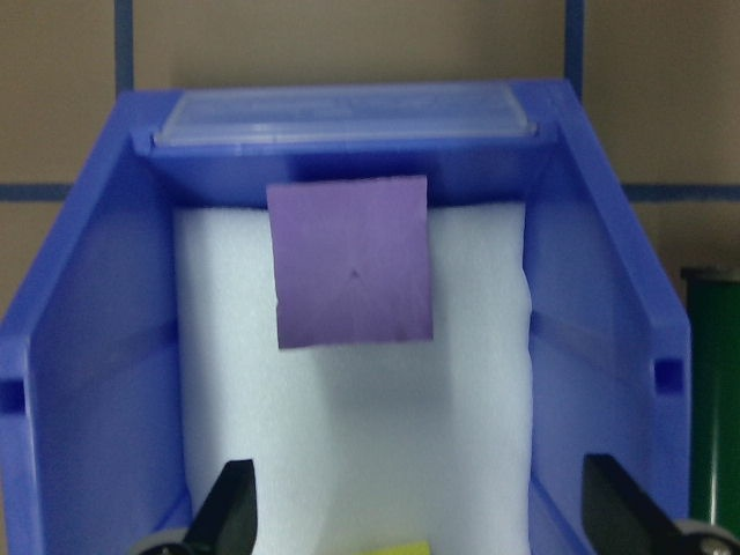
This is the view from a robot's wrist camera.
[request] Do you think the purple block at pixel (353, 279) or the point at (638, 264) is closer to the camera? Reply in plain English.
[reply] The point at (638, 264) is the nearer one.
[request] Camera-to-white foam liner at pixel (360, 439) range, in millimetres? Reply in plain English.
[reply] It's 265 millimeters away.
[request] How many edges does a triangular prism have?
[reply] Nine edges
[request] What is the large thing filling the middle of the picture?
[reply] It is an open blue plastic storage bin.
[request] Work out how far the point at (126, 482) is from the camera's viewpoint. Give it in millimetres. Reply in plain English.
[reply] I'd say 214 millimeters.
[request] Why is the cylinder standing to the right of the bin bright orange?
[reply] It isn't orange; it's dark green.
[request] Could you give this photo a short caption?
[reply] Looking down into a lined bin
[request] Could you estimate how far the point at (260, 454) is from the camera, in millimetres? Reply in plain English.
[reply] Its depth is about 265 millimeters.
